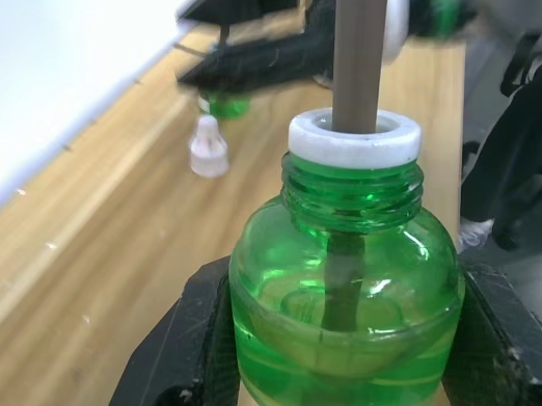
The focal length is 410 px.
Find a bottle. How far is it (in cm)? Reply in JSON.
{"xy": [347, 280], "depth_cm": 6.6}
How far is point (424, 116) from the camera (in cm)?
37.7
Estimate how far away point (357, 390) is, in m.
0.070
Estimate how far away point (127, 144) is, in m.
0.317
